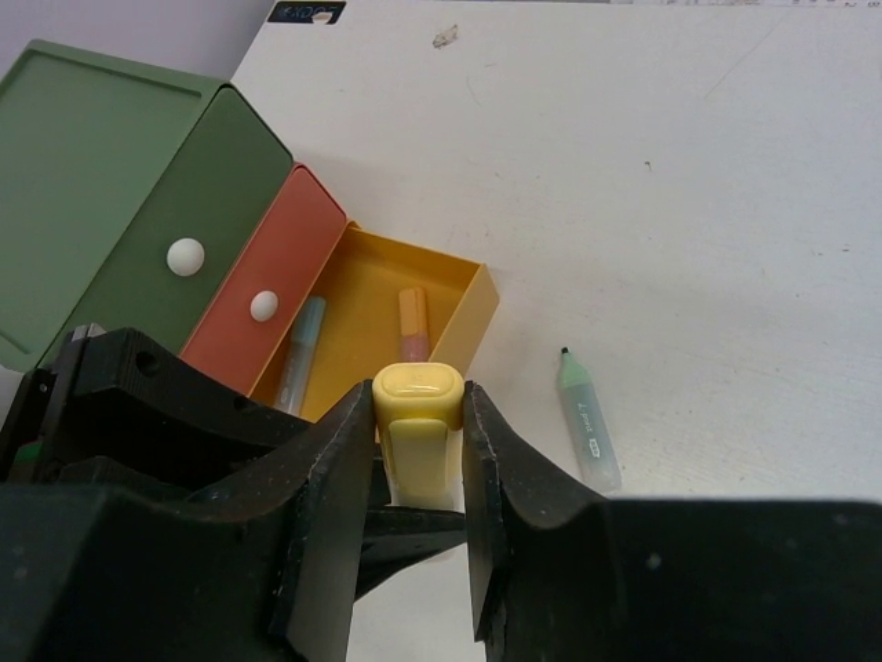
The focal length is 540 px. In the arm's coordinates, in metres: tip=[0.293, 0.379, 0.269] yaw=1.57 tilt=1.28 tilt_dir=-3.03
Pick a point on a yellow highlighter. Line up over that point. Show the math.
Yellow highlighter: at (418, 396)
Where the gripper would land: (418, 399)
Offset right in the image ≈ 0.007 m
Offset up in the image ≈ -0.004 m
Image right, in the arm's axes = (cos(yaw), sin(yaw)) = (cos(1.57), sin(1.57)) = (0.001, 1.000)
Image up, in the arm's axes = (-sin(yaw), cos(yaw)) = (-1.000, 0.001)
Move = offset right × image right + offset up × image up = 0.007 × (0.001, 1.000) + (-0.004) × (-1.000, 0.001) = (0.004, 0.007) m
Goal = tip + move = (0.293, 0.379) + (0.004, 0.007) = (0.297, 0.386) m
Distance to move = √(0.004² + 0.007²) = 0.008 m
Already lined up (within 0.02 m)? 0.008 < 0.02, so yes
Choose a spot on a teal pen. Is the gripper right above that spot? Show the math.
Teal pen: at (593, 444)
Where the gripper would land: (418, 399)
Offset right in the image ≈ 0.028 m
Offset up in the image ≈ 0.028 m (measured in the arm's xy plane; from this camera angle, the point appears below the landing spot)
Image right, in the arm's axes = (cos(yaw), sin(yaw)) = (cos(1.57), sin(1.57)) = (0.001, 1.000)
Image up, in the arm's axes = (-sin(yaw), cos(yaw)) = (-1.000, 0.001)
Move = offset right × image right + offset up × image up = 0.028 × (0.001, 1.000) + 0.028 × (-1.000, 0.001) = (-0.028, 0.028) m
Goal = tip + move = (0.293, 0.379) + (-0.028, 0.028) = (0.265, 0.407) m
Distance to move = √((-0.028)² + 0.028²) = 0.040 m
Lined up (within 0.02 m)? 0.040 ≥ 0.02, so no
